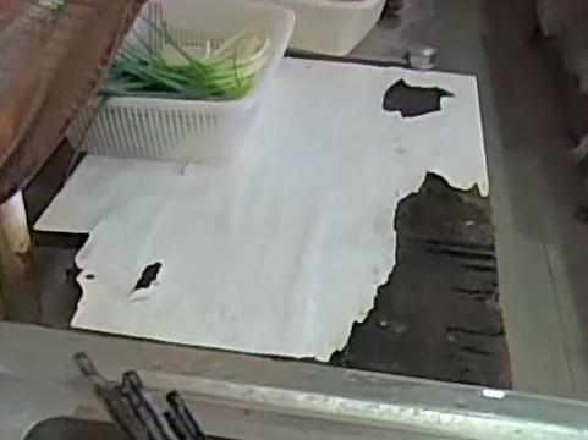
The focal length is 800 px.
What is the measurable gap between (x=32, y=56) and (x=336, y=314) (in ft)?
0.972

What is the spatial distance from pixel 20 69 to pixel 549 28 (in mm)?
2466

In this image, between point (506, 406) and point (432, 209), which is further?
point (432, 209)

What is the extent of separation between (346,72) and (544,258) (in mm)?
1153

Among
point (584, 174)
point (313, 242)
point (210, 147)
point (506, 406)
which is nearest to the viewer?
point (506, 406)

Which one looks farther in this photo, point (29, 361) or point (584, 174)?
point (584, 174)

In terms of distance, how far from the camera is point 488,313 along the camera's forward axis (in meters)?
0.623

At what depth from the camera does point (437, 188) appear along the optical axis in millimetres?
773

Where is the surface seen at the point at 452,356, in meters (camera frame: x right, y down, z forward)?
(0.115, 0.099, 0.574)

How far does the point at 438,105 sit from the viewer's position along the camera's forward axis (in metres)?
0.927

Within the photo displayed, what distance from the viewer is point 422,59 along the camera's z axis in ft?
3.268

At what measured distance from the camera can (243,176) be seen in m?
0.756

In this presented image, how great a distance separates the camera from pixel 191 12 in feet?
3.123

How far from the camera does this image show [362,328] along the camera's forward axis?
0.591m

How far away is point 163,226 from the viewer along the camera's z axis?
27.24 inches

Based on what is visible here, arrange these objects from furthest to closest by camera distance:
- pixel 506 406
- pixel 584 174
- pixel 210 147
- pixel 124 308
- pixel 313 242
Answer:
pixel 584 174 > pixel 210 147 > pixel 313 242 > pixel 124 308 > pixel 506 406

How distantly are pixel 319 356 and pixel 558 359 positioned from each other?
144.1 centimetres

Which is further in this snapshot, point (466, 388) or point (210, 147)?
point (210, 147)

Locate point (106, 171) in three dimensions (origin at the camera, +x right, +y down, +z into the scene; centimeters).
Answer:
(-17.6, -4.5, 76.0)

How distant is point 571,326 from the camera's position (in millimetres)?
1873

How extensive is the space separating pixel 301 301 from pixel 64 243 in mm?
218

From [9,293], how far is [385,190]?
0.351 meters

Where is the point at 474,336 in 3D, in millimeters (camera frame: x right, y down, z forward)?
(136, 88, 597)
